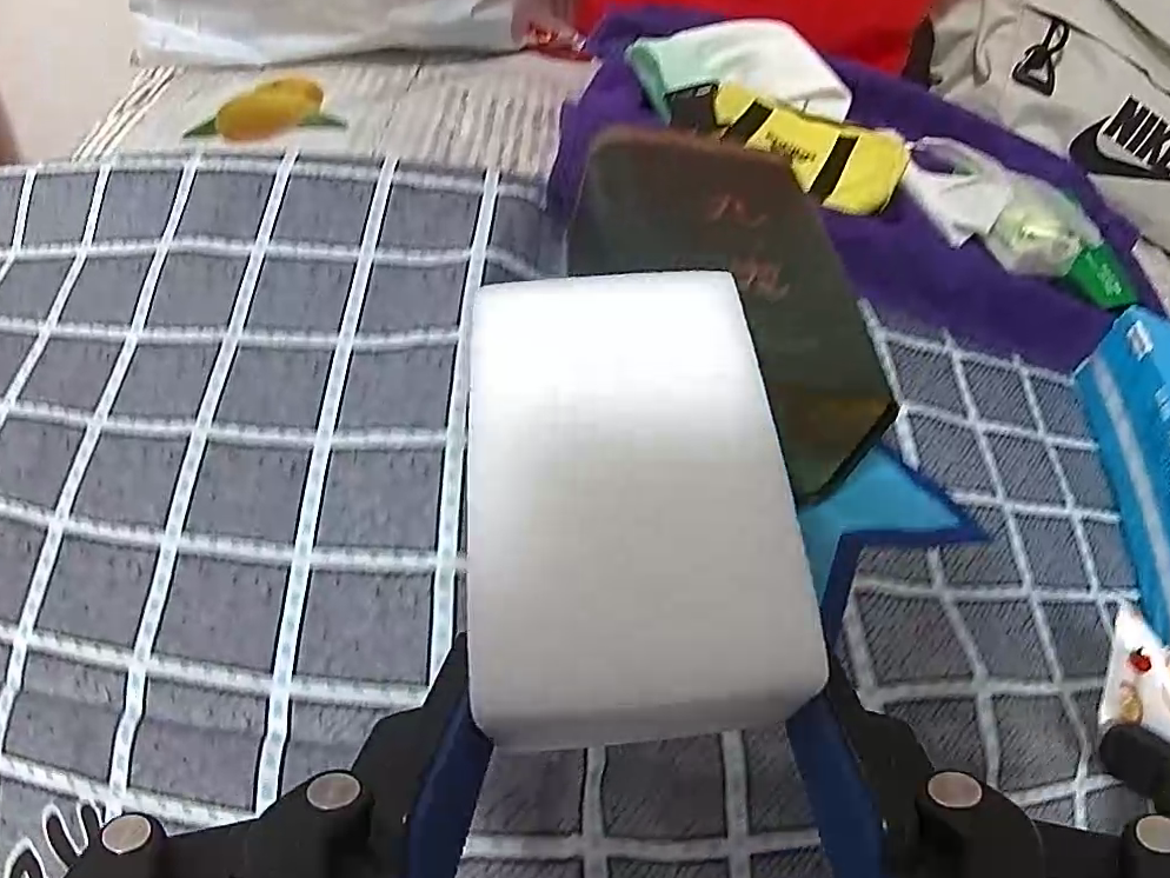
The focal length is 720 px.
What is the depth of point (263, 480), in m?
0.197
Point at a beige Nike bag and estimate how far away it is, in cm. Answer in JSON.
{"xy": [1036, 46], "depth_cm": 39.2}
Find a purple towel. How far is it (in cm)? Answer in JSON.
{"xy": [898, 258], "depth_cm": 28.6}
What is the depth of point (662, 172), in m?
0.224
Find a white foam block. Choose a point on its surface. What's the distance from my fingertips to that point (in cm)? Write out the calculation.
Where the fingertips would meet: at (639, 656), depth ≈ 13.1 cm
White foam block: at (643, 598), depth ≈ 9.9 cm
Ahead = object depth - fingertip depth = 9.9 - 13.1 = -3.2 cm
Right of the fingertips ≈ 0.1 cm
Down from the fingertips ≈ -1.7 cm
Straight-line distance = √(ahead² + right² + down²) = √((-3.2)² + 0.1² + (-1.7)²) = 3.6 cm
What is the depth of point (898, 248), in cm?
28.3
